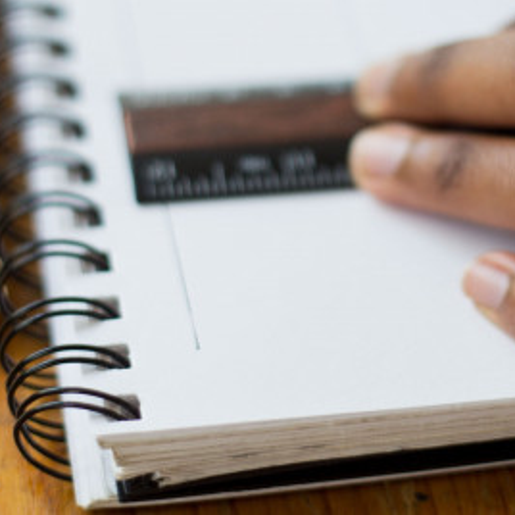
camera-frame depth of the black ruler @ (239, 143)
Roughly 0.387 meters.
